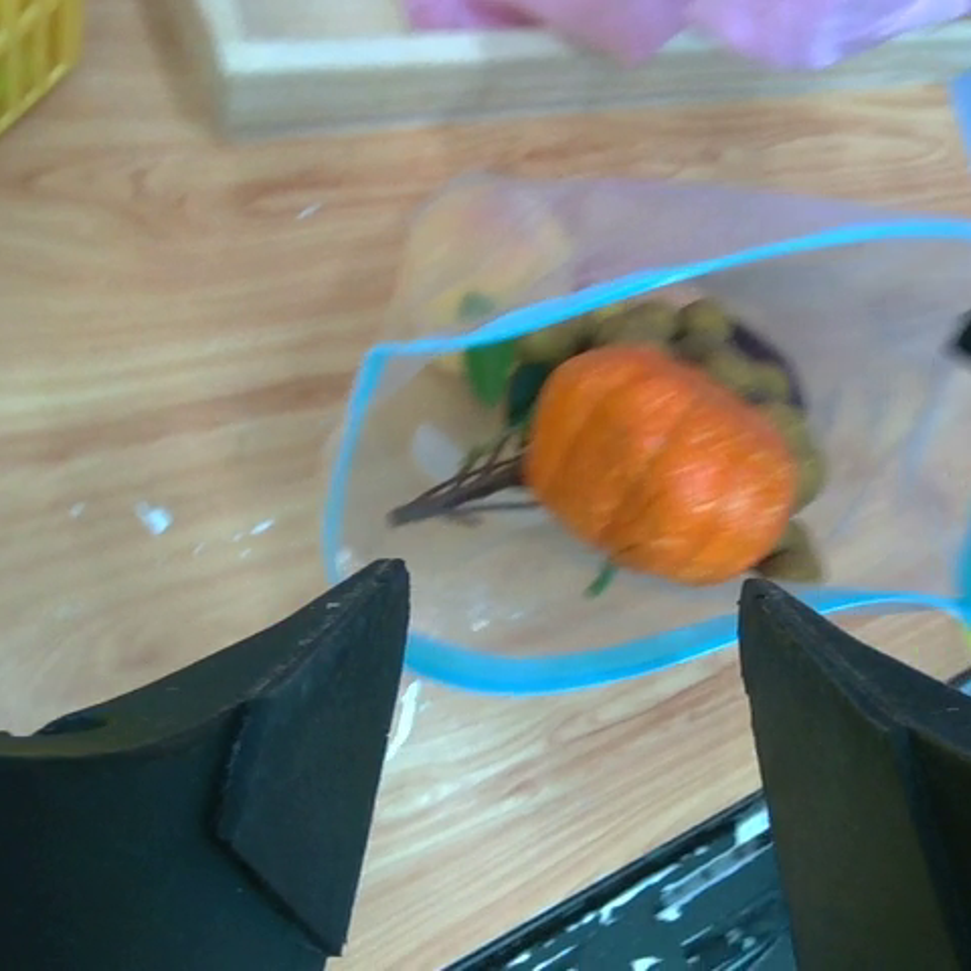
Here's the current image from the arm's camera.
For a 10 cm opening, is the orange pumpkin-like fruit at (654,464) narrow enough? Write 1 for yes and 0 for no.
1
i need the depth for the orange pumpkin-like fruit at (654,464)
I'd say 19.9 cm.
